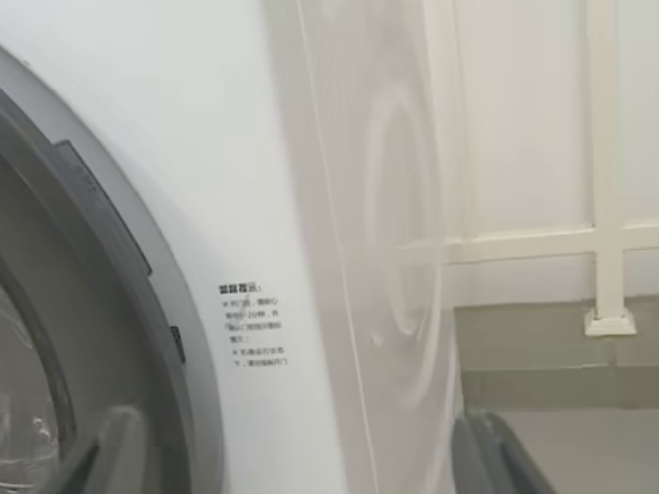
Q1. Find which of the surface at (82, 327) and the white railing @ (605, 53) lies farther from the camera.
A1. the white railing @ (605, 53)

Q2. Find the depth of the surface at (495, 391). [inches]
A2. 48.4 inches

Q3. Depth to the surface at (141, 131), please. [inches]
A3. 14.8 inches

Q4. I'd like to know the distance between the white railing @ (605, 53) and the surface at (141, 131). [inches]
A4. 38.6 inches

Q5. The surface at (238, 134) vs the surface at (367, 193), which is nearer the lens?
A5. the surface at (238, 134)

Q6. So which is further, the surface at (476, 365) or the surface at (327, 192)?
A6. the surface at (476, 365)

